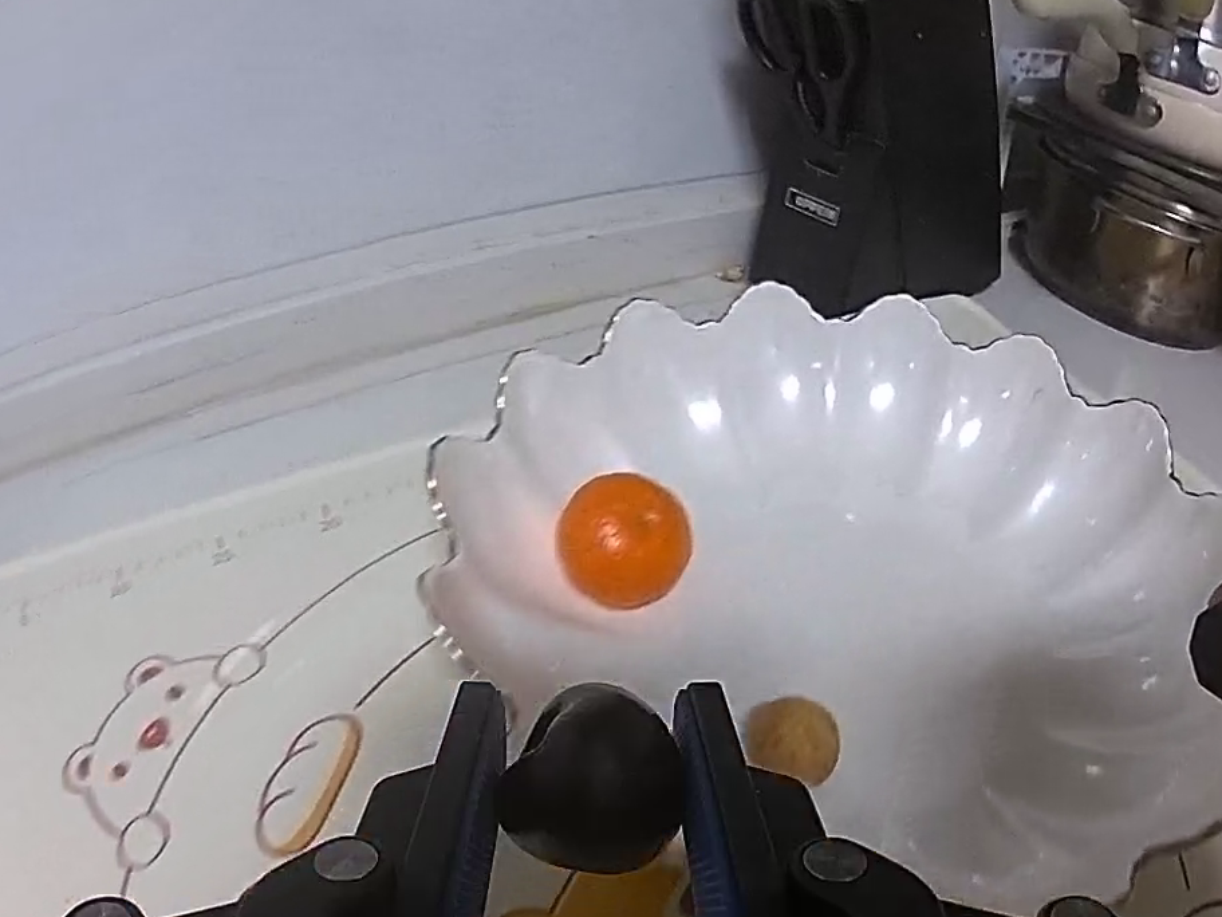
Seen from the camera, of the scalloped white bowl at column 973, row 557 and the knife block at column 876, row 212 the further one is the knife block.
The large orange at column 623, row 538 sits 274 millimetres from the camera.
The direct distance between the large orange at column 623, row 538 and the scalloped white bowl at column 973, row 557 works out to 152 millimetres.
